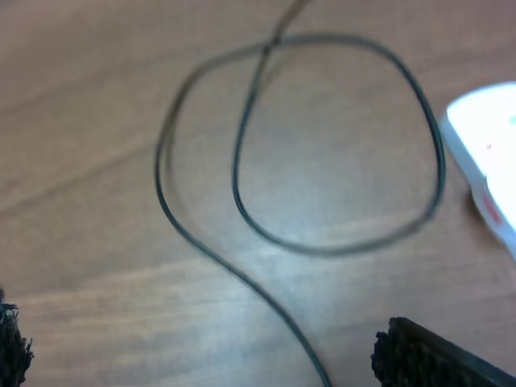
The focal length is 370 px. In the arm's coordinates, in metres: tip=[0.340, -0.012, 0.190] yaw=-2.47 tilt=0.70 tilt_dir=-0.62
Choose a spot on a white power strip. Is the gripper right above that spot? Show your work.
White power strip: at (503, 127)
Going straight down, the gripper lands at: (268, 306)
Gap right in the picture ~ 0.166 m
Gap up in the picture ~ 0.121 m
Picture right, in the arm's axes = (cos(yaw), sin(yaw)) = (cos(-2.47), sin(-2.47)) = (-0.783, -0.622)
Picture up, in the arm's axes = (-sin(yaw), cos(yaw)) = (0.622, -0.783)
Move = gap right * picture right + gap up * picture up = 0.166 * (-0.783, -0.622) + 0.121 * (0.622, -0.783) = (-0.055, -0.198) m
Target = tip + move = (0.340, -0.012) + (-0.055, -0.198) = (0.285, -0.210) m
Distance to move = sqrt((-0.055)**2 + (-0.198)**2) = 0.205 m
Lined up (within 0.02 m)? 0.205 >= 0.02, so no
